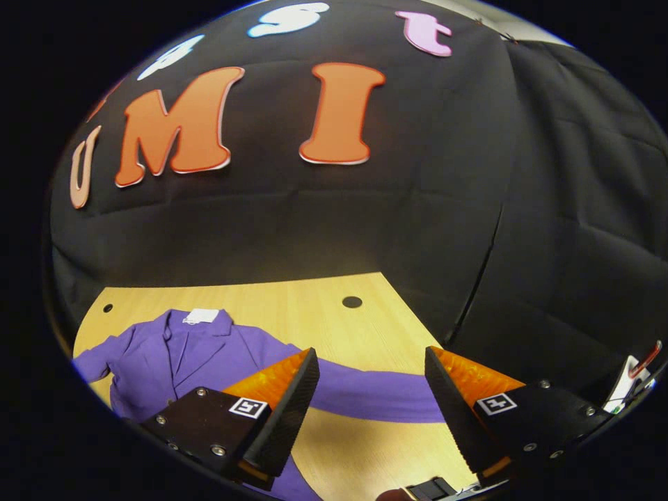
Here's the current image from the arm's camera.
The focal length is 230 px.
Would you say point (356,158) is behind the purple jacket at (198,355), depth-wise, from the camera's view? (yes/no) Yes
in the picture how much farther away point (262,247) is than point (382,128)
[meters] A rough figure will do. 0.14 m
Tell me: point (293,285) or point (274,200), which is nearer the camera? Point (274,200)
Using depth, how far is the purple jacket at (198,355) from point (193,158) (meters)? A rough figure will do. 0.46 m
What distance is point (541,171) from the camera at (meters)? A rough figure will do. 0.39 m
